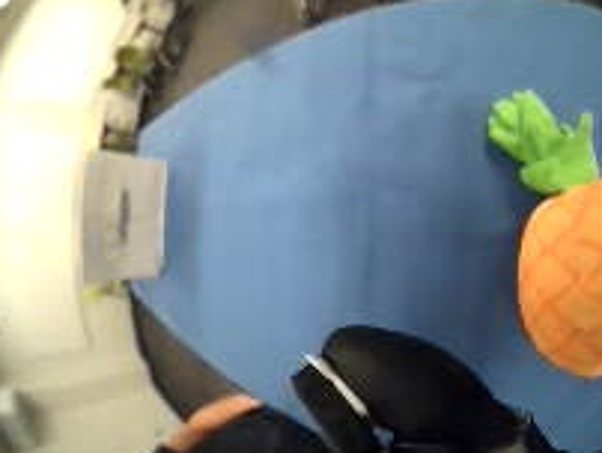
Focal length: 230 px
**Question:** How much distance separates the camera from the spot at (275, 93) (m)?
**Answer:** approx. 0.240 metres

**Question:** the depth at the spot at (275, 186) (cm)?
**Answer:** approx. 24.0 centimetres

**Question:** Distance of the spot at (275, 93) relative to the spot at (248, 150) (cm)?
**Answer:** approx. 7.6 centimetres

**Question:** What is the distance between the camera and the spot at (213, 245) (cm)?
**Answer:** approx. 30.9 centimetres

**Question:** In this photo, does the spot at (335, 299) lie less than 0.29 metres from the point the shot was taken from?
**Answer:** yes

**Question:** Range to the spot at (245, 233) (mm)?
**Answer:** approx. 269 millimetres

